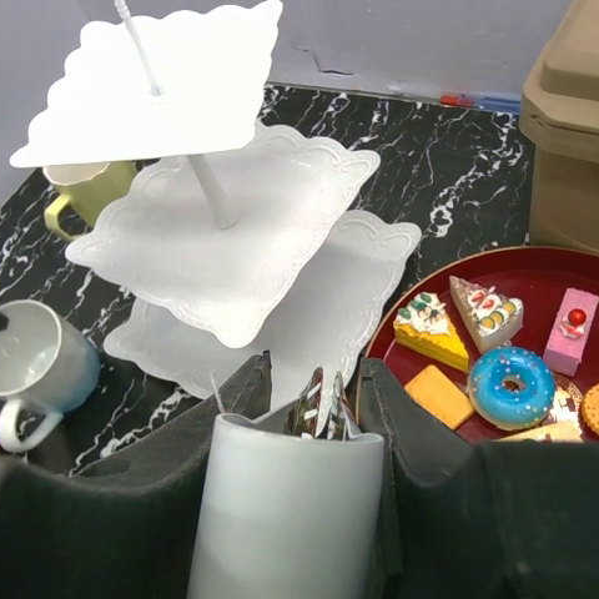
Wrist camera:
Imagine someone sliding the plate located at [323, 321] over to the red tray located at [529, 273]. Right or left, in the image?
right
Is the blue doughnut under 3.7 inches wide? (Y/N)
Y
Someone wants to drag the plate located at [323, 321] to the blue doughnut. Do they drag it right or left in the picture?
right
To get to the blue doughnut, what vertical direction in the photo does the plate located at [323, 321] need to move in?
down
